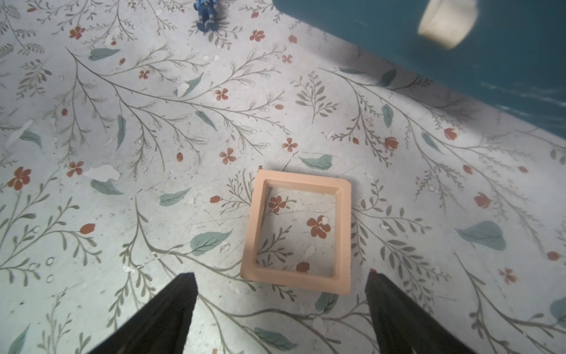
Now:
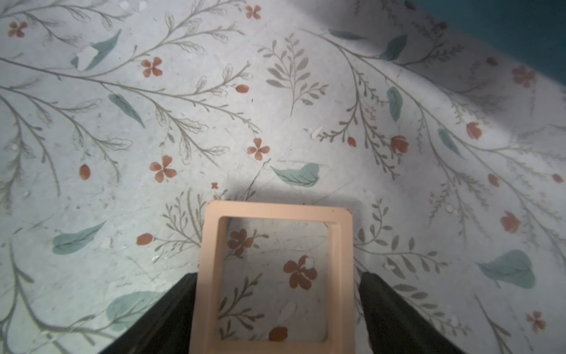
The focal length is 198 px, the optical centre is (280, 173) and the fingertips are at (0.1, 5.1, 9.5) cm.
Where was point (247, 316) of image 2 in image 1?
[281, 253]
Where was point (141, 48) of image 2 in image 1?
[215, 83]
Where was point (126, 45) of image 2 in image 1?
[206, 81]
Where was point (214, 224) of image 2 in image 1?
[264, 183]
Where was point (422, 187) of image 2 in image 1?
[409, 173]
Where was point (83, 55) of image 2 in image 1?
[180, 87]
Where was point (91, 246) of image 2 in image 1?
[182, 202]
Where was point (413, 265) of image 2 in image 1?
[403, 227]
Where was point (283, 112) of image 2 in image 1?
[307, 121]
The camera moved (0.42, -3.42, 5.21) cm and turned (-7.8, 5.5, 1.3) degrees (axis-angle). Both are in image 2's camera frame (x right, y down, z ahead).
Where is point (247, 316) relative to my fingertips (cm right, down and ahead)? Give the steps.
Same point in image 1: (281, 253)
Lens distortion: small
Without the rotation = (281, 253) rotated by (7.8, -5.5, -1.3) degrees = (264, 223)
Parallax in y = 223 − 316 = -93 px
Pixels from centre = 223 − 173 = 50 px
Depth = (focal length × move down − pixels from centre × move ahead) ÷ parallax = (198 × (-3.42) − 50 × 5.21) ÷ (-93) = (-677.16 − 260.5) ÷ (-93) = -937.66 ÷ (-93) = 10.1 cm
Right of the camera ≈ -1.7 cm
Down from the camera ≈ 6.8 cm
From the fingertips = (right, down, depth) − fingertips = (-1.7, 6.8, 10.1) − (0.1, 5.1, 9.5) = (-1.8, 1.7, 0.6) cm
If I closed now, would that point be between the fingertips? no
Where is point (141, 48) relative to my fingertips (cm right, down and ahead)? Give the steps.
Same point in image 1: (215, 83)
Lens distortion: small
Without the rotation = (215, 83) rotated by (7.8, -5.5, -1.3) degrees = (184, 46)
Parallax in x = 184 − 141 = 43 px
Pixels from centre = 184 − 280 = -96 px
Depth = (focal length × move right − pixels from centre × move ahead) ÷ parallax = (198 × 0.42 − (-96) × 5.21) ÷ 43 = (83.16 − (-500.16)) ÷ 43 = 583.32 ÷ 43 = 13.6 cm
Right of the camera ≈ -9.6 cm
Down from the camera ≈ -8.0 cm
From the fingertips = (right, down, depth) − fingertips = (-9.6, -8.0, 13.6) − (0.1, 5.1, 9.5) = (-9.7, -13.1, 4.1) cm
If I closed now, would that point be between the fingertips? no
